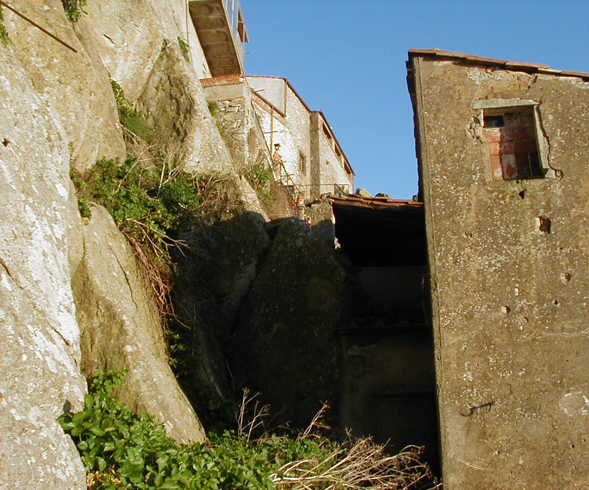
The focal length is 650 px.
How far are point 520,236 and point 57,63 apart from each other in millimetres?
7420

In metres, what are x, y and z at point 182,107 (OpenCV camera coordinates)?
(-2.43, -2.98, 14.00)

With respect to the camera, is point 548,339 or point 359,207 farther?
point 359,207

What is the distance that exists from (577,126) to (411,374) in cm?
416

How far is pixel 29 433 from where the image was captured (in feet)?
18.3

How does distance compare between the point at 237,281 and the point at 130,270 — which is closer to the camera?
the point at 130,270

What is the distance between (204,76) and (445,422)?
1490 cm

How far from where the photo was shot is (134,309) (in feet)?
27.9

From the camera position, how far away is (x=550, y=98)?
8039 millimetres

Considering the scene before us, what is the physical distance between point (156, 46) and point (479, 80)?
876 centimetres

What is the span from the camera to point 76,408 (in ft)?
21.4

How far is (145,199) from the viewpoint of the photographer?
10227 mm

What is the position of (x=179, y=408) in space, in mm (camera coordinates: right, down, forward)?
(-1458, 2062, 8148)

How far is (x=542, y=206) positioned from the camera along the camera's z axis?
7.64 meters

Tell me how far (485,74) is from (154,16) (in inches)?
363

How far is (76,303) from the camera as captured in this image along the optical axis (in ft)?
25.9

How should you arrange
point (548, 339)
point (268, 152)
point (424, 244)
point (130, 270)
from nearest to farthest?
1. point (548, 339)
2. point (130, 270)
3. point (424, 244)
4. point (268, 152)

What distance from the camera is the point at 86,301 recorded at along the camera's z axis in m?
7.93

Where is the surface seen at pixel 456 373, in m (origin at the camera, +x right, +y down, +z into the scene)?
(1.81, 1.43, 7.20)

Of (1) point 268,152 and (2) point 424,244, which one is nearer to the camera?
(2) point 424,244

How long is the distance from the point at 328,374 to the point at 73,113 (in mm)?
5680

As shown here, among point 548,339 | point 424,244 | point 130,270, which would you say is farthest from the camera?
point 424,244

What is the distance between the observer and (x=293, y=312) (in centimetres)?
1055
